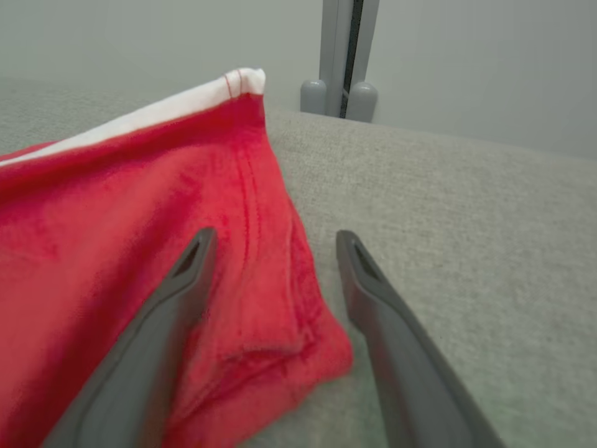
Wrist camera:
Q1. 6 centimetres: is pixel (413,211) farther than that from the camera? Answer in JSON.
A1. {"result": true}

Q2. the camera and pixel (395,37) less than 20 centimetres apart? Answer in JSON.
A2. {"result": false}

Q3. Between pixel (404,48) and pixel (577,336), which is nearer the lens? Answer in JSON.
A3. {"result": "pixel (577,336)"}

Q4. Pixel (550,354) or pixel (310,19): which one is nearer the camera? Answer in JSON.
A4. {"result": "pixel (550,354)"}

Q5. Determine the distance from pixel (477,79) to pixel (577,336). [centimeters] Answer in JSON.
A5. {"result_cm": 36.6}

